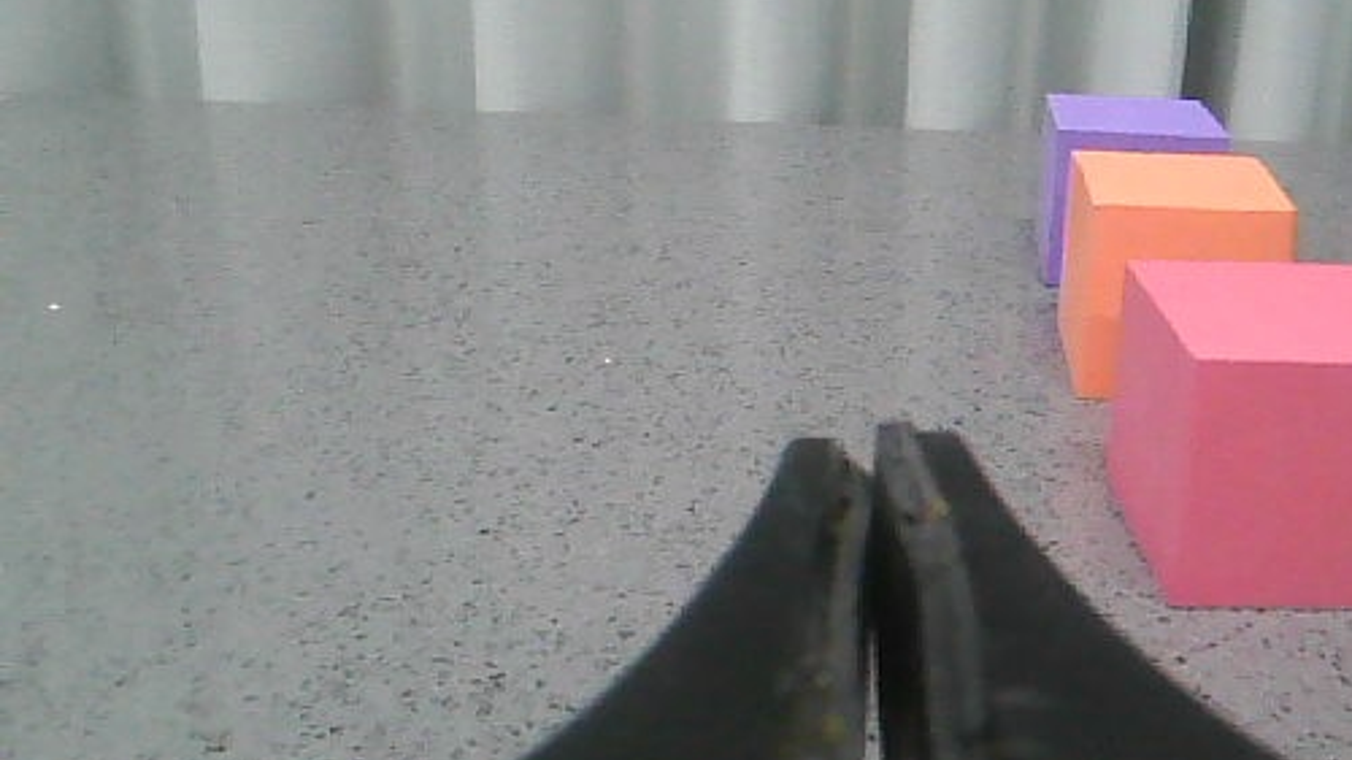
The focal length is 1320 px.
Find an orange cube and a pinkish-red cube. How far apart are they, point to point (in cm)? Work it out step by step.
Orange cube: pixel (1139, 206), depth ~ 37.8 cm
Pinkish-red cube: pixel (1288, 409), depth ~ 28.2 cm
Offset in the image plane ~ 4.6 cm
Depth offset = 37.8 - 28.2 = 9.6 cm
Total distance = sqrt(offset in the image plane**2 + depth offset**2) = sqrt(4.6**2 + 9.6**2) = 10.6 cm
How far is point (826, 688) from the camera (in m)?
0.08
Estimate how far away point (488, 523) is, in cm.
31.8
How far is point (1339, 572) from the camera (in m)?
0.29
